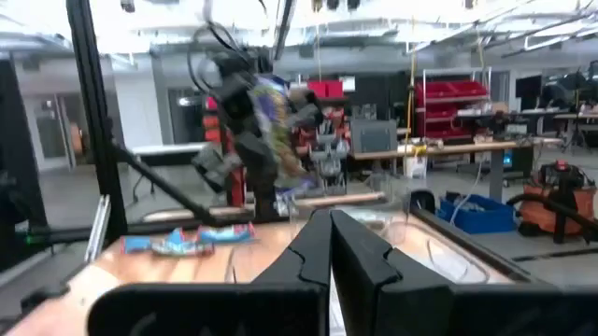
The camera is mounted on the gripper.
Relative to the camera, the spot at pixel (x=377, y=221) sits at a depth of 24.7 in.
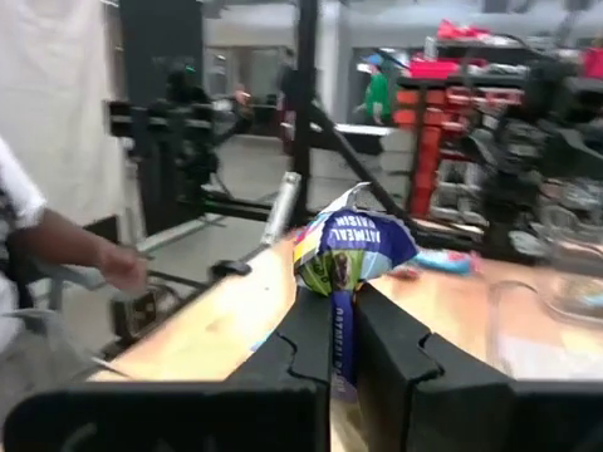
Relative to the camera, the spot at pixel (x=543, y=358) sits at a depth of 16.3 in.
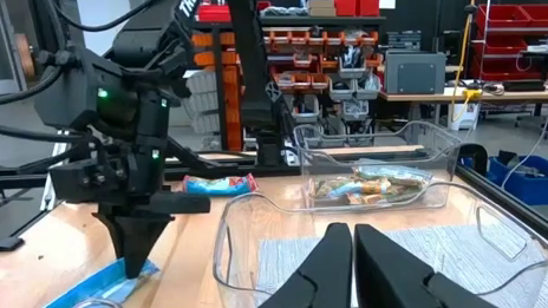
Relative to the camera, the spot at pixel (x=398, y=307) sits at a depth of 2.5 in.
